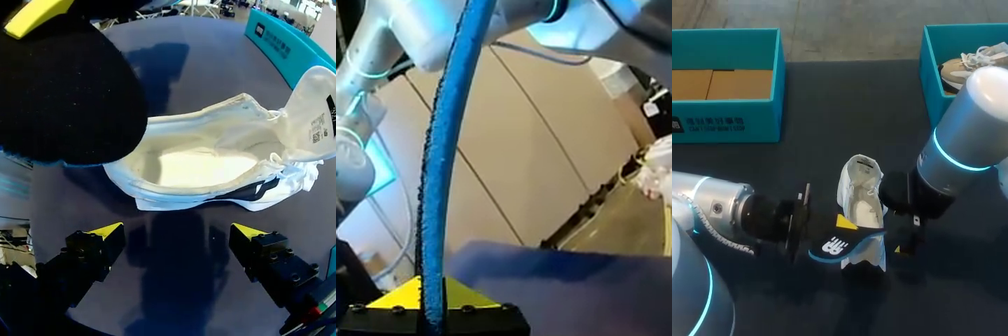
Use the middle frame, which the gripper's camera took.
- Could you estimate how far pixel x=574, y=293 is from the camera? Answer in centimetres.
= 39
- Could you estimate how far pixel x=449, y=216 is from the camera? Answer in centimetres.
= 213
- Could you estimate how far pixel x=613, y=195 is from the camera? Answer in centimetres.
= 253
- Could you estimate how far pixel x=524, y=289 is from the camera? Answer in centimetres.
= 48
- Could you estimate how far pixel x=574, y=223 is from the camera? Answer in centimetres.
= 252
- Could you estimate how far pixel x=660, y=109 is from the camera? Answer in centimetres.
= 211
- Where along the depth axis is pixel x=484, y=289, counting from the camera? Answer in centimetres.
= 57
